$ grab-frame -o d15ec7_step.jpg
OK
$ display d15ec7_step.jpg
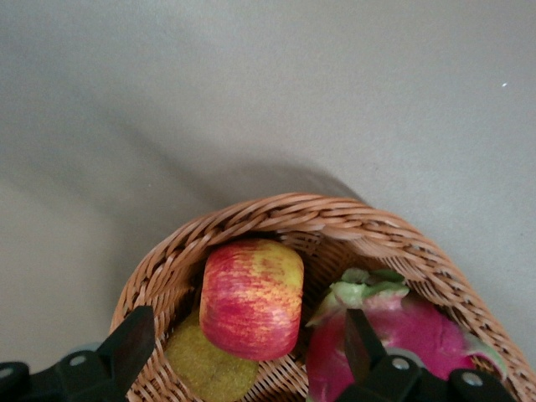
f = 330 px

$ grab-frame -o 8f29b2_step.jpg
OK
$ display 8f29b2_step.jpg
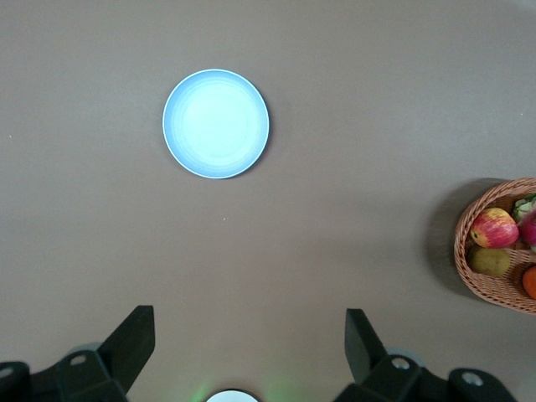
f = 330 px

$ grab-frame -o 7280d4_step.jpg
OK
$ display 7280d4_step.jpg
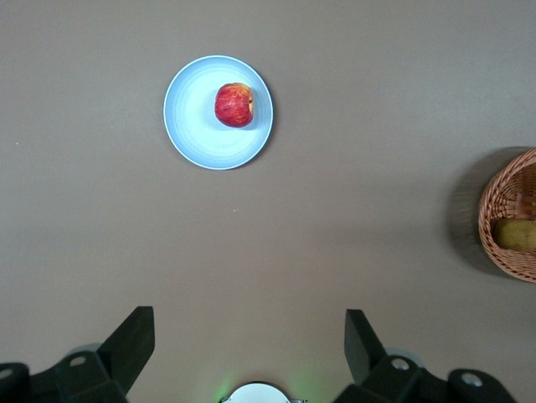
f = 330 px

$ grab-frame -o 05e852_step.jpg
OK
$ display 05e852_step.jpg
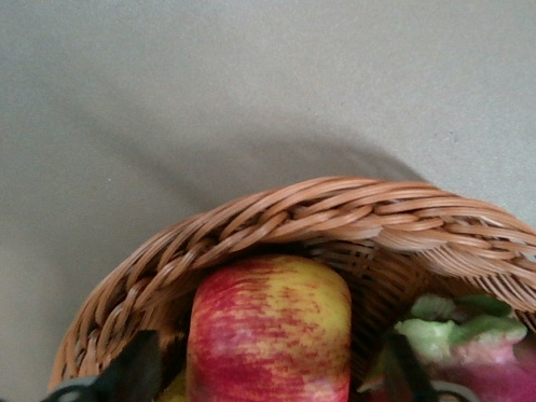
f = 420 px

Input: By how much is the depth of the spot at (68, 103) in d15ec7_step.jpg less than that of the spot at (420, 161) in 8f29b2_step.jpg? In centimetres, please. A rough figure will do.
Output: 40 cm.
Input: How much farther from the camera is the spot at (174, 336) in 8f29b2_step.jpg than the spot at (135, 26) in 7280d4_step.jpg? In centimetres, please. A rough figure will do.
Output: 11 cm.
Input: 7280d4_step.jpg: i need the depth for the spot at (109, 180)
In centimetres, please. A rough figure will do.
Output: 64 cm.
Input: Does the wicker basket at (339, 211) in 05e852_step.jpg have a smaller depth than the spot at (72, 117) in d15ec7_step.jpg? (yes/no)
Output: Yes.
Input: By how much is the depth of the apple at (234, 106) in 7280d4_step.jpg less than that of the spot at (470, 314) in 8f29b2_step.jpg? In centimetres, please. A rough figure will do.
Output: 15 cm.
